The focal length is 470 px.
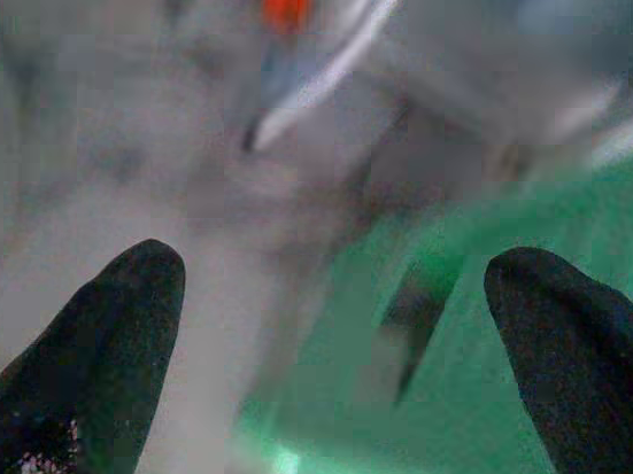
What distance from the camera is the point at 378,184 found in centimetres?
85.8

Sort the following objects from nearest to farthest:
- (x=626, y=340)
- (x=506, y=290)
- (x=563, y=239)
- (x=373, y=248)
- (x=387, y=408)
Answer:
(x=626, y=340) < (x=506, y=290) < (x=563, y=239) < (x=387, y=408) < (x=373, y=248)

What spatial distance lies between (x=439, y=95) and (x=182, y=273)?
0.869 metres

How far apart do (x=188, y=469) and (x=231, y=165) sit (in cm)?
48.1

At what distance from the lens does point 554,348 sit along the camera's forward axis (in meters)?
0.078

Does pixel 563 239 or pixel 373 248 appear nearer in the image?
pixel 563 239

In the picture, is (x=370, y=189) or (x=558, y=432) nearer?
(x=558, y=432)

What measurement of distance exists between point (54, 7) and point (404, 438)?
886mm

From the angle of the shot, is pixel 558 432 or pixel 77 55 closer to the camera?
pixel 558 432

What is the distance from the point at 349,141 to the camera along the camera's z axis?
86.1 centimetres

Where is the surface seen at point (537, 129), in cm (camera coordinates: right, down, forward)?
(41.7, -20.5, 89.3)

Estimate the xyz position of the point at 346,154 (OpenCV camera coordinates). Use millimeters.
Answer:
(54, -152, 857)

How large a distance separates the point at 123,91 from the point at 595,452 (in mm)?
860

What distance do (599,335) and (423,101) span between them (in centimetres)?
90.4

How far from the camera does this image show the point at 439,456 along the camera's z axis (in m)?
0.299

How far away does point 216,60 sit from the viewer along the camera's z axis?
0.830m

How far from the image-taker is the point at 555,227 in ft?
1.089

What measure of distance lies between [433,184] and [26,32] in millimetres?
772

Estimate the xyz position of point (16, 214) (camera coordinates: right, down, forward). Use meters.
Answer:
(-0.467, -0.036, 0.703)

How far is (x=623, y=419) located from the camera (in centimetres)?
6.4

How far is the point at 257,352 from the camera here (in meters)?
0.735

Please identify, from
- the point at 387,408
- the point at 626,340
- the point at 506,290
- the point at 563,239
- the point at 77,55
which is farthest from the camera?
the point at 77,55

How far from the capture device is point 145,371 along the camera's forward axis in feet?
0.251
